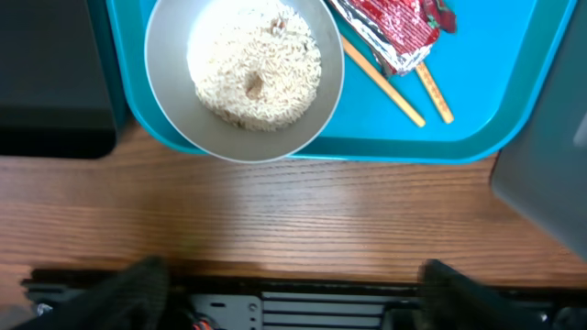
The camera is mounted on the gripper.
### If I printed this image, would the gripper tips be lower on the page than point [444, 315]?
No.

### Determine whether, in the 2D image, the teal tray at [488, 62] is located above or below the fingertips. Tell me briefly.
The teal tray at [488, 62] appears above the fingertips in the 2D image.

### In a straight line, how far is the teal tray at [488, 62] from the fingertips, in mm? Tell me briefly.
219 millimetres away.

